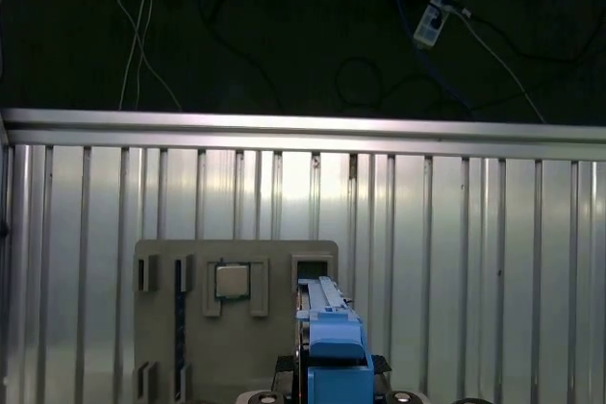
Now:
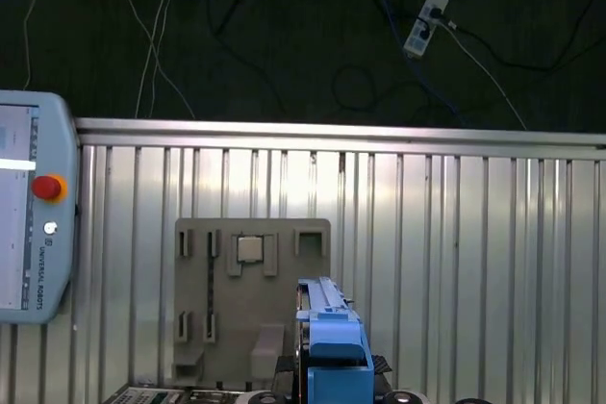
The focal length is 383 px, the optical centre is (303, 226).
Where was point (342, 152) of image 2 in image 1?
[354, 153]
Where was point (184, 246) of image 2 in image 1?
[144, 278]
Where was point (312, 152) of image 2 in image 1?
[313, 153]
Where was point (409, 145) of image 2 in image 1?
[439, 145]
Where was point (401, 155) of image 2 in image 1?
[430, 157]
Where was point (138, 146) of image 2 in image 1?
[87, 146]
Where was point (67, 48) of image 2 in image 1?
[43, 38]
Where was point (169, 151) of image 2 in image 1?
[128, 152]
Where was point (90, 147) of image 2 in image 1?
[25, 147]
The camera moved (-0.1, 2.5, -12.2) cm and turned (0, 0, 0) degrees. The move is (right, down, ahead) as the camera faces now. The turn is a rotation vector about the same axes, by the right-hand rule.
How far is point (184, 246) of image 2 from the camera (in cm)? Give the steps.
Match in image 1: (144, 278)
Lens distortion: small
Corrected for the turn = (144, 278) rotated by (0, 0, 0) degrees = (144, 278)
Parallax in x = 144 − 184 = -40 px
Pixels from centre = 144 − 303 = -159 px
Depth = (focal length × move right − pixels from centre × move ahead) / parallax = (383 × (-0.1) − (-159) × (-12.2)) / (-40) = (-38.3 − 1939.8) / (-40) = -1978.1 / (-40) = 49.5 cm
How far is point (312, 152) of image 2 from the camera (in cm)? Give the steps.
Match in image 1: (313, 153)
Lens distortion: small
Corrected for the turn = (313, 153) rotated by (0, 0, 0) degrees = (313, 153)
Parallax in x = 313 − 312 = 1 px, too small to triangulate
Estimated depth ≈ 52.9 cm
